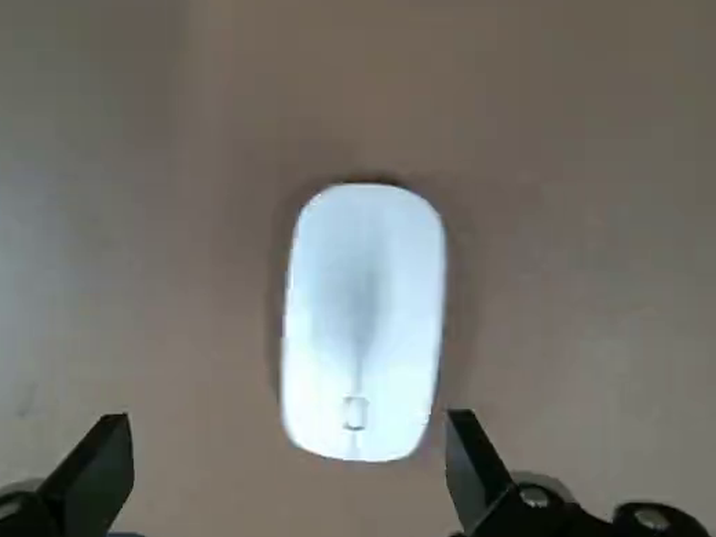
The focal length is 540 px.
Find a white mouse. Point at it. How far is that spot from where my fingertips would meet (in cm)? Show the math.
Where the fingertips would meet: pixel (293, 416), depth: about 15.6 cm
White mouse: pixel (368, 254), depth: about 21.1 cm
Forward = object depth - fingertip depth = 21.1 - 15.6 = 5.5 cm
Right of the fingertips: about 2.7 cm
Down from the fingertips: about -4.5 cm
Distance = sqrt(forward^2 + right^2 + down^2) = sqrt(5.5^2 + 2.7^2 + (-4.5)^2) = 7.6 cm
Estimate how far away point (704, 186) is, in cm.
21.0
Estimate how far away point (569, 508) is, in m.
0.09
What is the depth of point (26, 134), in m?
0.23
